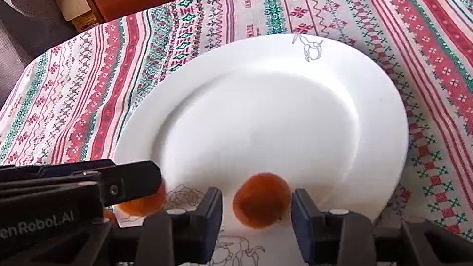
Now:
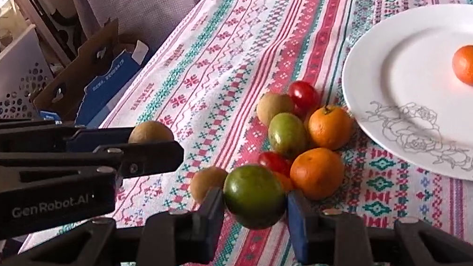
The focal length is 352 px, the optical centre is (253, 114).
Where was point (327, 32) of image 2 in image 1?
[113, 104]
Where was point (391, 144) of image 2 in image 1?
hidden
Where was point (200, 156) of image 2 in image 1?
hidden
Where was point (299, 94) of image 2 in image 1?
hidden
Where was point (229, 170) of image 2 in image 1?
out of view
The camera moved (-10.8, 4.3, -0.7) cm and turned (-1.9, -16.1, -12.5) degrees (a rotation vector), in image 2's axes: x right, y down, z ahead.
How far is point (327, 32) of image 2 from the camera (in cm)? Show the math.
In image 1: (113, 104)
Lens distortion: too large to triangulate
Depth ≈ 33.6 cm
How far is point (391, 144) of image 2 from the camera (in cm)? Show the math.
In image 1: hidden, so can't triangulate
Depth ≈ 20.7 cm
